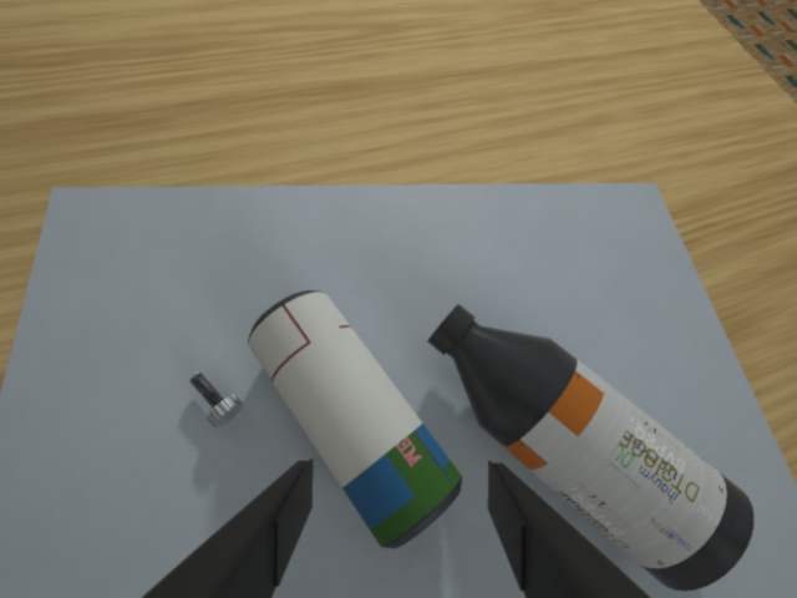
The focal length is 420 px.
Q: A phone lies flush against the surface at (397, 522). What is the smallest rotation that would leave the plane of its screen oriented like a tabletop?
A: About 35 degrees.
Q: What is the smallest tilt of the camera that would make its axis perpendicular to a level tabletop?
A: About 26 degrees.
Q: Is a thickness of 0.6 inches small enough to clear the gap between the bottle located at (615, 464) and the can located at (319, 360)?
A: Yes.
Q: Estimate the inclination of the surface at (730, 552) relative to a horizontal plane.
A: About 20 degrees.
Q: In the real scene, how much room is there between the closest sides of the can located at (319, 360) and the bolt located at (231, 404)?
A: About 0.9 inches.
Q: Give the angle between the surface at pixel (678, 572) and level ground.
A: About 65 degrees.
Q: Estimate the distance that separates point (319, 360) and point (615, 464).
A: About 6.0 inches.
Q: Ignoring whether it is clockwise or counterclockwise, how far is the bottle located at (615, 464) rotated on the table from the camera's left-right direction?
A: About 40 degrees.
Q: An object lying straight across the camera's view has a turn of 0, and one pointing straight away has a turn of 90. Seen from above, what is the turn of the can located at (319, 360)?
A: About 52 degrees.
